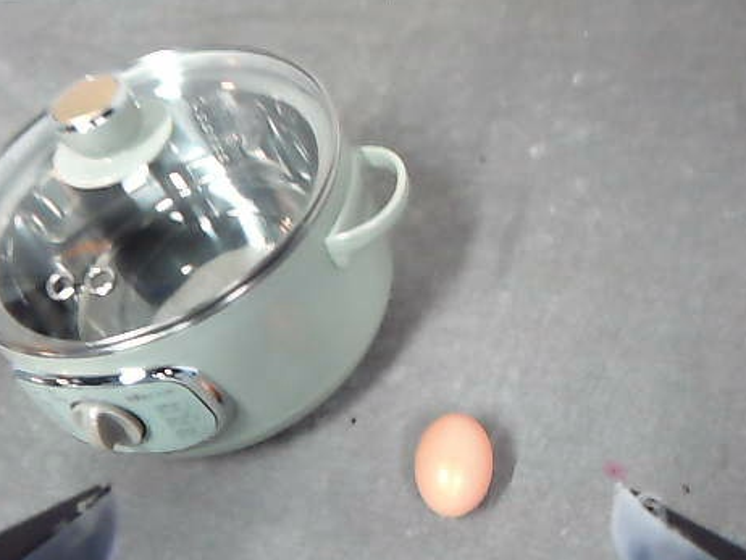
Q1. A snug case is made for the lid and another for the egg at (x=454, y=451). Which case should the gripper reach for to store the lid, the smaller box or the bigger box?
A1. the bigger box

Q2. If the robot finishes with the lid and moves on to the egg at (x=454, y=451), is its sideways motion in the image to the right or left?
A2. right

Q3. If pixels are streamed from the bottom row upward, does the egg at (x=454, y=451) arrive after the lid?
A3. no

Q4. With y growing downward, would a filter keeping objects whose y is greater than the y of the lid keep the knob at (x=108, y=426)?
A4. yes

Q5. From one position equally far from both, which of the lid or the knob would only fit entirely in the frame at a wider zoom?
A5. the lid

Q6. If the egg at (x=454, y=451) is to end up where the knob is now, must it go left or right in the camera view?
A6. left

